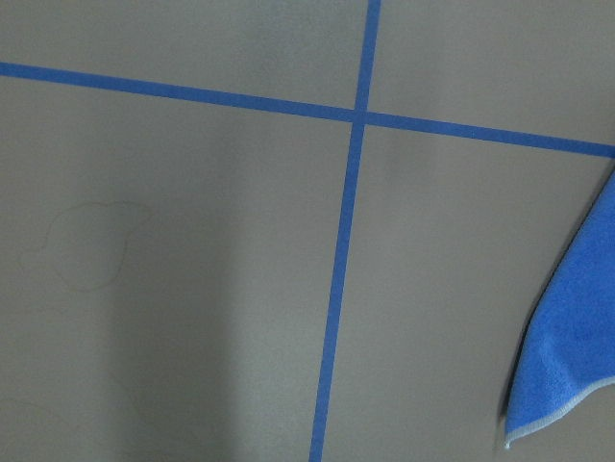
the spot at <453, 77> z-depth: 352 mm.
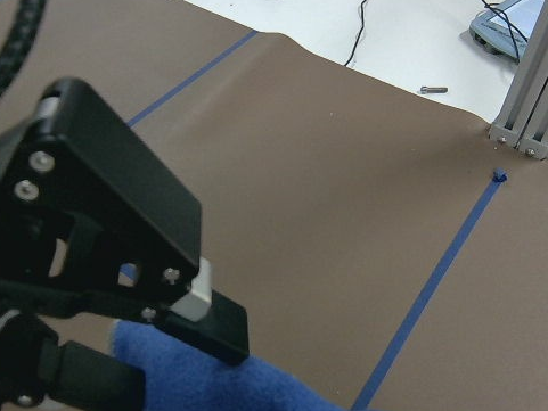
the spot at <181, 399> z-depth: 203 mm.
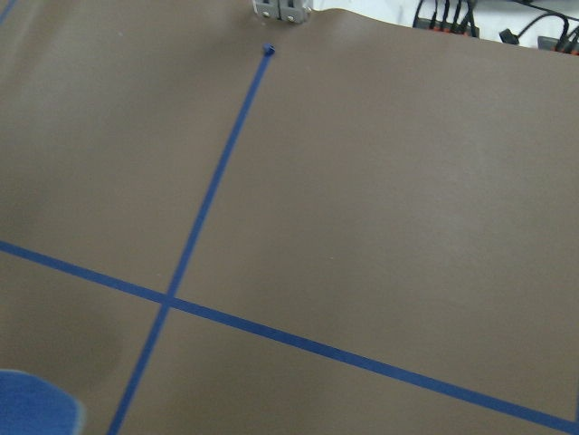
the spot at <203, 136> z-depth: 492 mm.
